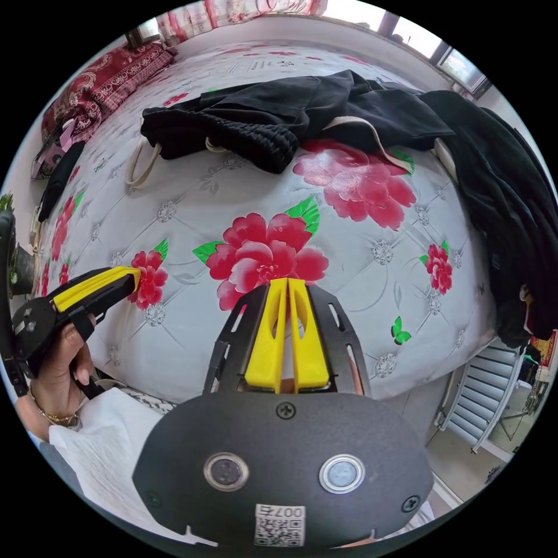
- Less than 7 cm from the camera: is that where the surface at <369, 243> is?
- No.
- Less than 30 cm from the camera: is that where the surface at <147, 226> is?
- Yes.
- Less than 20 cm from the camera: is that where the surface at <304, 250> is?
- Yes.
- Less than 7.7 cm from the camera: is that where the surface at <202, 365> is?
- No.
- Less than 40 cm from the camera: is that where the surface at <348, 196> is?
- Yes.
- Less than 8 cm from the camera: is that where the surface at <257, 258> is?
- No.
